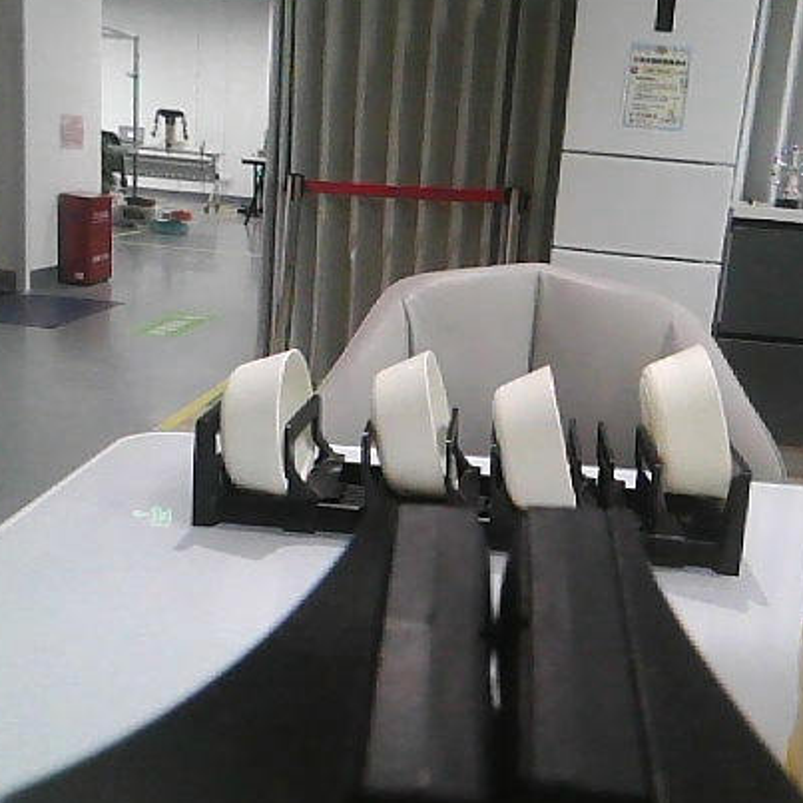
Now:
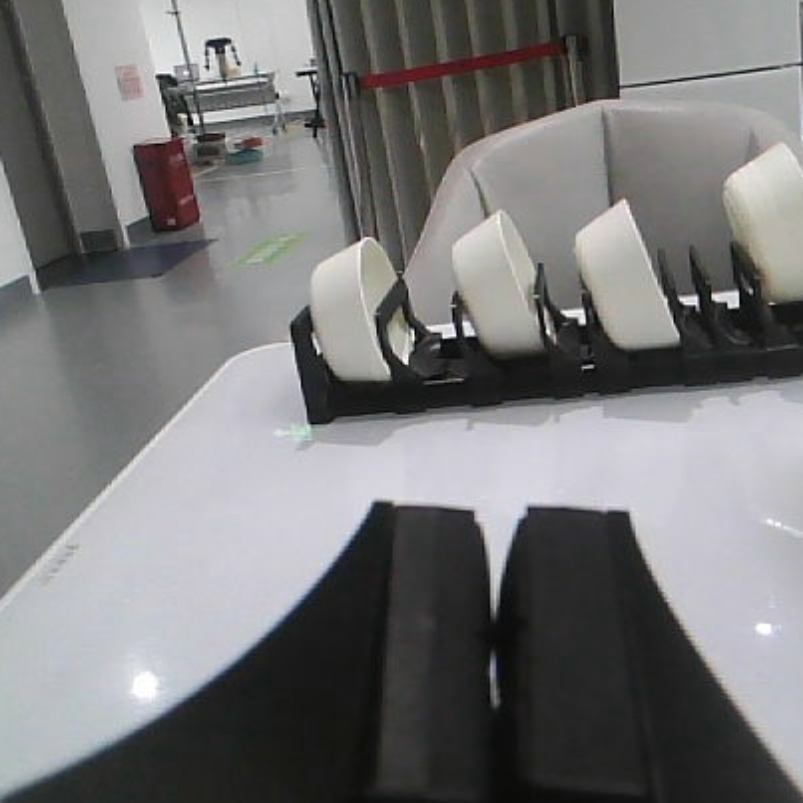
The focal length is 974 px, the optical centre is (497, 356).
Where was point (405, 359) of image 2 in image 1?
[304, 476]
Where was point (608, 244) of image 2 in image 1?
[526, 404]
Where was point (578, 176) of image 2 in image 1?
[505, 330]
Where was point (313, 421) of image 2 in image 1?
[197, 522]
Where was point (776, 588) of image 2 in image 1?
hidden
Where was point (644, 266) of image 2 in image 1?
[555, 432]
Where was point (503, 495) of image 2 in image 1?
hidden
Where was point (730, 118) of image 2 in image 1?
[654, 306]
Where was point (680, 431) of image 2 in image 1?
hidden
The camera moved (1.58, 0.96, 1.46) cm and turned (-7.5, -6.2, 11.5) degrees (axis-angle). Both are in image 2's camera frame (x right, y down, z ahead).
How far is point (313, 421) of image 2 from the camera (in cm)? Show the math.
Same point in image 1: (197, 522)
Lens distortion: small
Without the rotation = (197, 522) rotated by (7.5, 6.2, -11.5) degrees = (337, 435)
Parallax in x = 337 - 313 = 24 px
Pixels from centre = 337 - 497 = -160 px
Depth = (focal length * move right - pixels from centre * move ahead) / parallax = (974 * 1.58 - (-160) * 1.46) / 24 = (1538.92 - (-233.6)) / 24 = 1772.52 / 24 = 73.9 cm
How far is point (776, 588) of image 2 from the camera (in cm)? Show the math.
Same point in image 1: hidden, so can't triangulate
Estimated depth ≈ 45.5 cm
